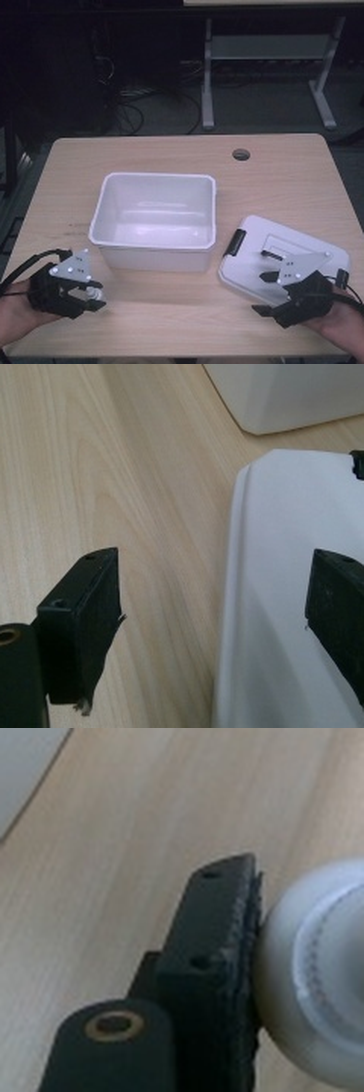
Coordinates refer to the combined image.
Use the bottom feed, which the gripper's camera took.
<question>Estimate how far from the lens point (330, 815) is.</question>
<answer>Its depth is about 6.8 inches.</answer>
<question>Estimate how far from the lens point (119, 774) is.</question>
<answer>Its depth is about 7.3 inches.</answer>
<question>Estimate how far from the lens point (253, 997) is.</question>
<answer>Its depth is about 3.6 inches.</answer>
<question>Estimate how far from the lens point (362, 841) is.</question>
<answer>Its depth is about 6.8 inches.</answer>
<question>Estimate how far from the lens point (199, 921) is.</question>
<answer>Its depth is about 3.5 inches.</answer>
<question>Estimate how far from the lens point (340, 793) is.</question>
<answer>Its depth is about 6.9 inches.</answer>
